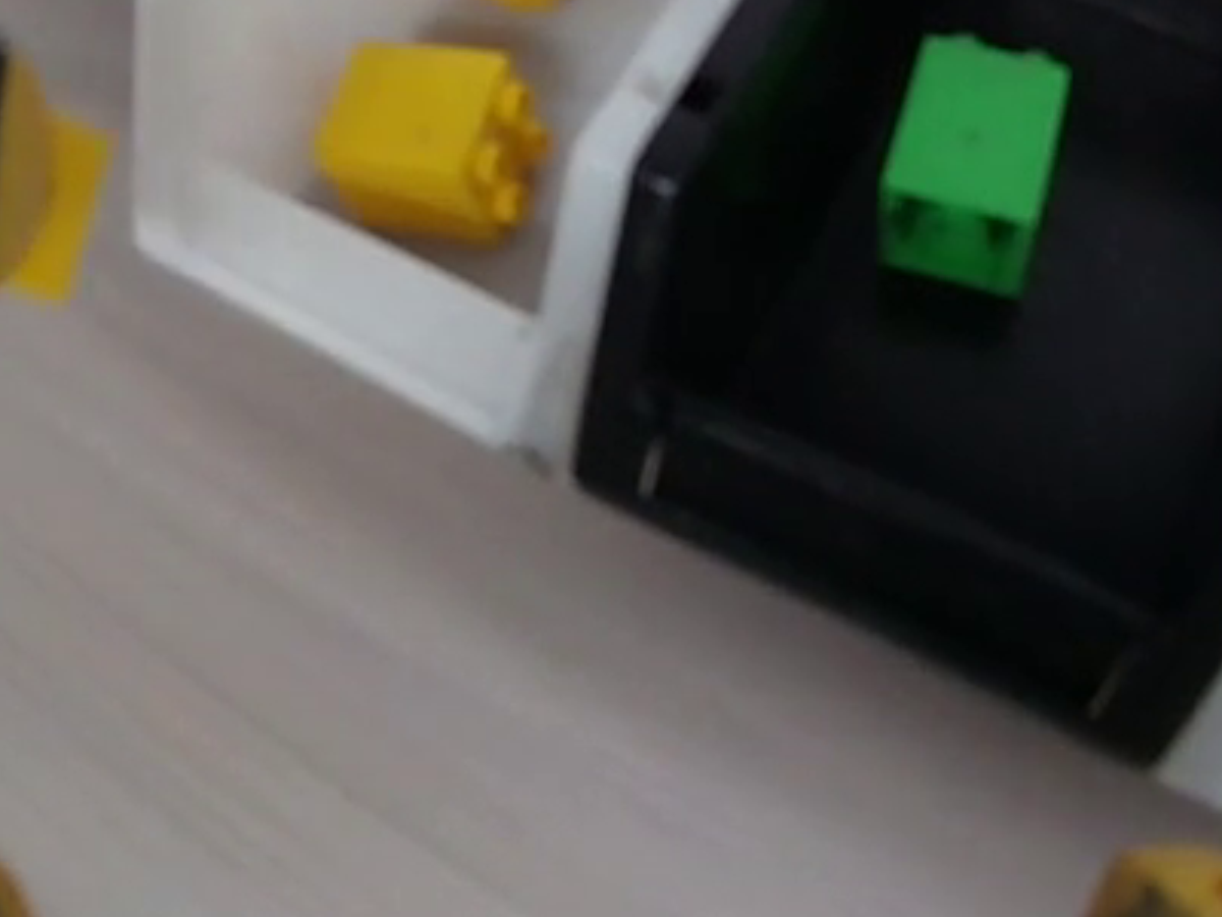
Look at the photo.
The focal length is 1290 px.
Q1. From which side should air be blown at the green brick near (979, 120) to move it away from the photo's middle, left or right?
A1. left

Q2. If this photo were cut into a left photo and a right photo, which one, left or right, would the green brick near (979, 120) mostly fit into?
A2. right

